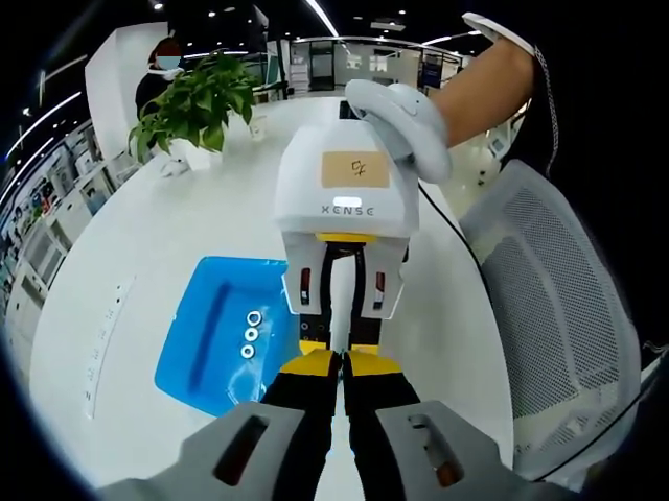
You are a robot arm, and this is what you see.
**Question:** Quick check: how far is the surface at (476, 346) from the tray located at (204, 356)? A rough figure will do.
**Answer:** They're about 315 millimetres apart.

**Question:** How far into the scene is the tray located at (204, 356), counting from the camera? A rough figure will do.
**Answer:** That's 197 millimetres.

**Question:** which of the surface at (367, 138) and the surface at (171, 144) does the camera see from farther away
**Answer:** The surface at (171, 144) is further away.

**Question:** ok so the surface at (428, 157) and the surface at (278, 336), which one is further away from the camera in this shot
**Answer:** That's the surface at (278, 336).

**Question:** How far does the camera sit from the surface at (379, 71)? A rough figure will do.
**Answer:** Roughly 4019 millimetres from the viewpoint.

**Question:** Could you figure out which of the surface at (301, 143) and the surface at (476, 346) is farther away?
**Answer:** Looks like the surface at (476, 346).

